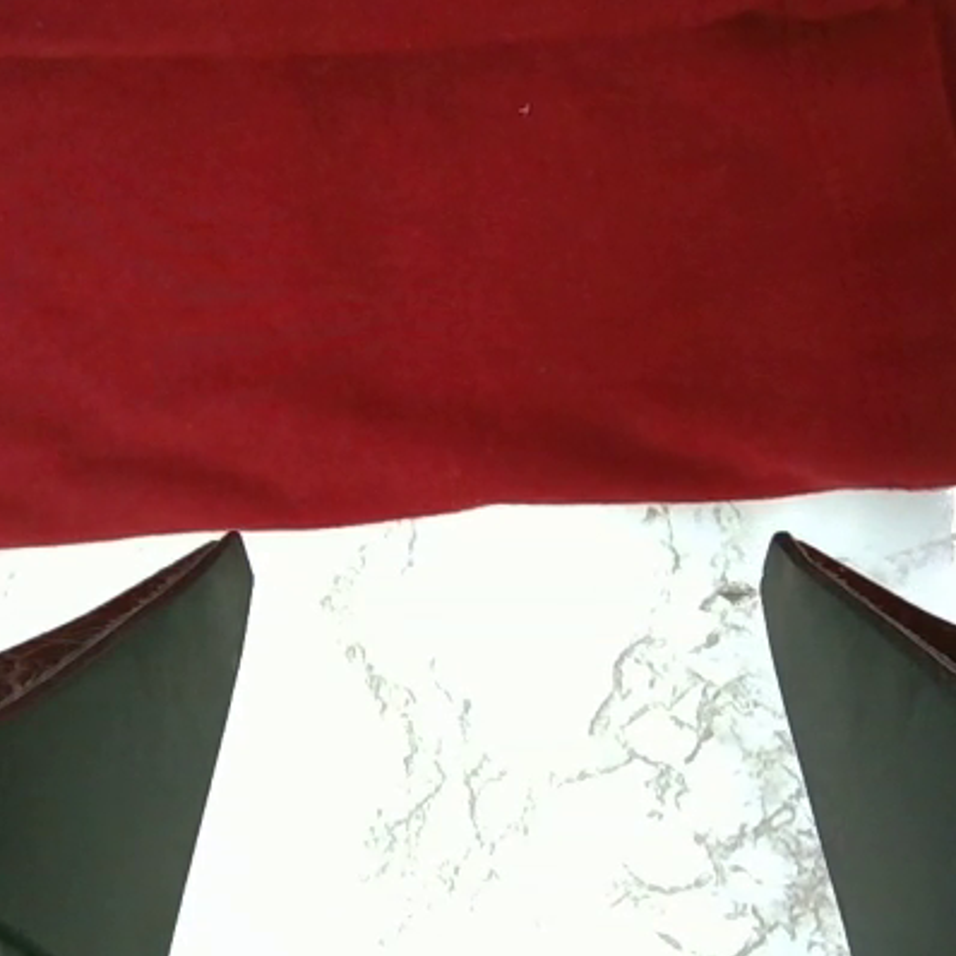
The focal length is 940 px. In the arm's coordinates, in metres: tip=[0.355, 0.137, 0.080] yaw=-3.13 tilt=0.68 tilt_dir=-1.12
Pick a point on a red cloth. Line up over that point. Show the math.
Red cloth: pixel (200, 190)
Going straight down, the gripper lands at: (599, 458)
Error right in the picture ≈ -0.097 m
Error up in the picture ≈ 0.057 m
Picture right, in the arm's axes = (cos(yaw), sin(yaw)) = (cos(-3.13), sin(-3.13)) = (-1.000, -0.012)
Picture up, in the arm's axes = (-sin(yaw), cos(yaw)) = (0.012, -1.000)
Move = error right × picture right + error up × picture up = -0.097 × (-1.000, -0.012) + 0.057 × (0.012, -1.000) = (0.098, -0.056) m
Goal = tip + move = (0.355, 0.137) + (0.098, -0.056) = (0.453, 0.081) m
Distance to move = √(0.098² + (-0.056)²) = 0.113 m
Lined up before the move (within 0.02 m)? 0.113 ≥ 0.02, so no
